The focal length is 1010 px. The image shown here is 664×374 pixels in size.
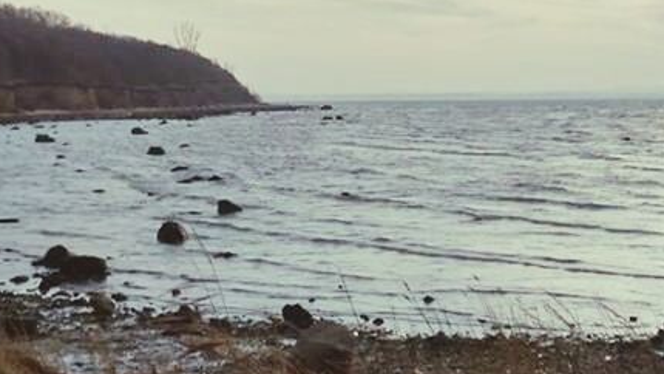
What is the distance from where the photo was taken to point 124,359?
10666mm

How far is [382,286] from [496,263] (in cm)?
292

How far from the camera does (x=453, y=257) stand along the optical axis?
19.1 meters

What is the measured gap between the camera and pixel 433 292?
1578cm

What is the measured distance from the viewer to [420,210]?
26.7 metres

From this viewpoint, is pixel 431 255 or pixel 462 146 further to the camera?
pixel 462 146

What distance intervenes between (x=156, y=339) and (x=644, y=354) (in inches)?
223

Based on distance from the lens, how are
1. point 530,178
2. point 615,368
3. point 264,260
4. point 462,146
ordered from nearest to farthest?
1. point 615,368
2. point 264,260
3. point 530,178
4. point 462,146

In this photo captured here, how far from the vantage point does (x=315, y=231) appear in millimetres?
22827

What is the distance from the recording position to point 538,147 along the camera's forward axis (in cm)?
5607

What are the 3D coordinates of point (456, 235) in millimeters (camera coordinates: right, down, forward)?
(2658, 1051, 21838)

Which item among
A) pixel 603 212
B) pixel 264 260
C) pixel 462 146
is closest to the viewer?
pixel 264 260

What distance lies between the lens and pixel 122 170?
41596 mm

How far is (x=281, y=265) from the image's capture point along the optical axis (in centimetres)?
1839

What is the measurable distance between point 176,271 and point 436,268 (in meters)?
4.58

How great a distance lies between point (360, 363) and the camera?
10.8 m

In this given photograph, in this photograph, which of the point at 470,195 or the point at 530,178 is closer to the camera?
the point at 470,195

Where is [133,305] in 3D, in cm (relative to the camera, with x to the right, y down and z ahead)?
(-286, 170, 1445)

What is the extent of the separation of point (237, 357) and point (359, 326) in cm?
435

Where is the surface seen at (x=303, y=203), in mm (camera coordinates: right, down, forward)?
(-817, 466, 28659)

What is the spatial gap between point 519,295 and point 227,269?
209 inches

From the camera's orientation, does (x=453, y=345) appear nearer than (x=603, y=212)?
Yes

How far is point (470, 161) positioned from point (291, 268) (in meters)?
28.3
